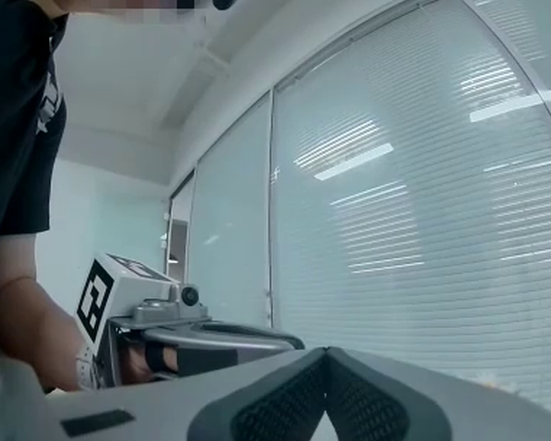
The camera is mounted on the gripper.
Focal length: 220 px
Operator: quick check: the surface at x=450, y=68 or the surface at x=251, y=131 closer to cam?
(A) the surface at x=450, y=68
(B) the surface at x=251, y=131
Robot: A
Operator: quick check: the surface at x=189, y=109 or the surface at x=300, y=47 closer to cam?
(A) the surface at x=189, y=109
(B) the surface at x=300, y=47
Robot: B
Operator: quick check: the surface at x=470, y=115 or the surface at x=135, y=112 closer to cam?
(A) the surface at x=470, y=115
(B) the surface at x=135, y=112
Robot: A
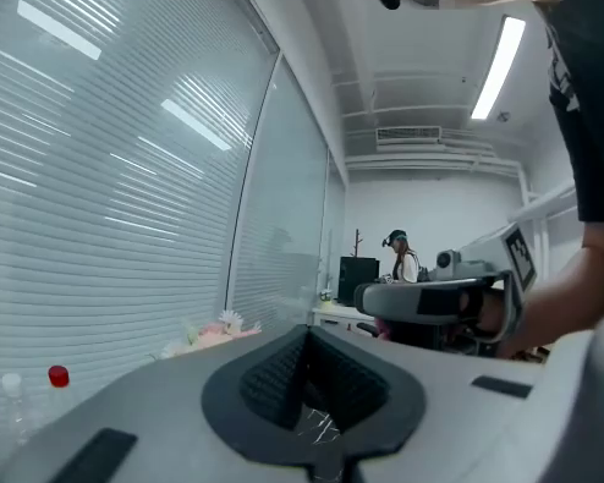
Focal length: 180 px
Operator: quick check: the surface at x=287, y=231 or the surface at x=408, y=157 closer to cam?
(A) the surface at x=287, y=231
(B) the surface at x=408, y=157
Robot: A
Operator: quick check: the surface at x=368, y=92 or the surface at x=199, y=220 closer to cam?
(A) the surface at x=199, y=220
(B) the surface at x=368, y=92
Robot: A
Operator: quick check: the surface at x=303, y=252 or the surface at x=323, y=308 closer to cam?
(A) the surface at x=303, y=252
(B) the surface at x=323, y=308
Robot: A
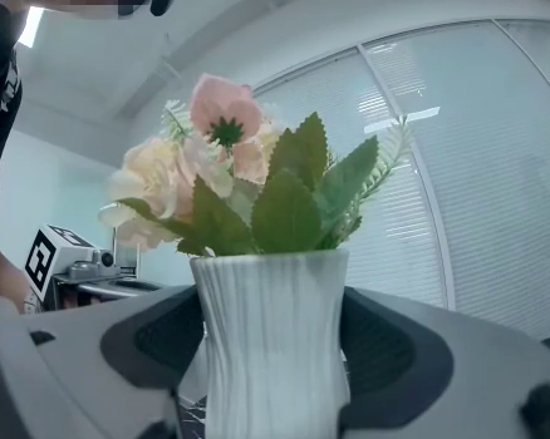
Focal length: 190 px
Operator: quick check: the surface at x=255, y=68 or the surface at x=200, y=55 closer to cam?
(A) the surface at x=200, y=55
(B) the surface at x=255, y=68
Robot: B
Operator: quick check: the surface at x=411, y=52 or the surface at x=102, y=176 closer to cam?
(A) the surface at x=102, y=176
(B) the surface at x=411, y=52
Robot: B
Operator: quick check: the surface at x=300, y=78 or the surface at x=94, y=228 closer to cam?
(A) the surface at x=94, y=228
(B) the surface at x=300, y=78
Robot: B
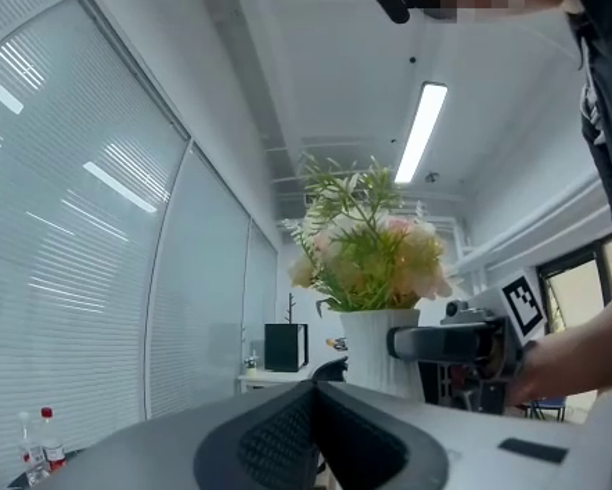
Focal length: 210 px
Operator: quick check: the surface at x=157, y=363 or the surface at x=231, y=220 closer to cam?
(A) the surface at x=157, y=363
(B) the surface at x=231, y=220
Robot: A
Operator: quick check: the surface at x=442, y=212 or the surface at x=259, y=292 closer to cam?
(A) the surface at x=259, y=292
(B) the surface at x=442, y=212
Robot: A
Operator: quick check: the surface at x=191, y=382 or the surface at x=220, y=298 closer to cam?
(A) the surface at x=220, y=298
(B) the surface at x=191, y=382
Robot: B
